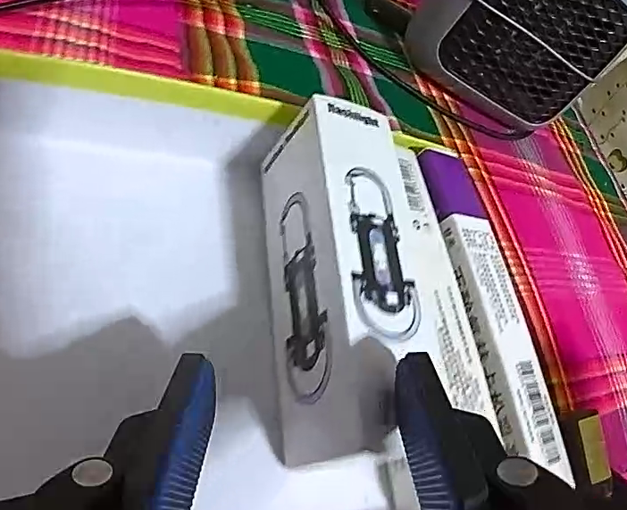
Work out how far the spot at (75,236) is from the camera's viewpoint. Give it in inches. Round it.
6

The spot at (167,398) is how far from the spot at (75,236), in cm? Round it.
7

